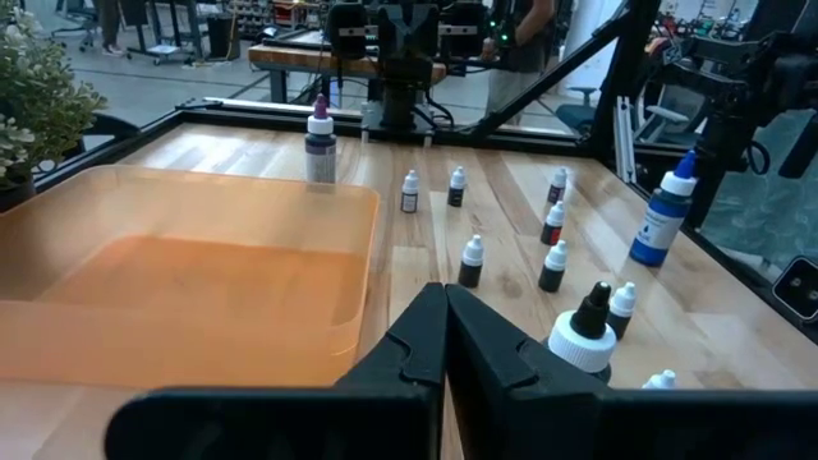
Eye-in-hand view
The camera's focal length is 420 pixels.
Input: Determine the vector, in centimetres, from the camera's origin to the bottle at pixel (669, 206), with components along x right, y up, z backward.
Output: (25.4, 2.7, -40.6)
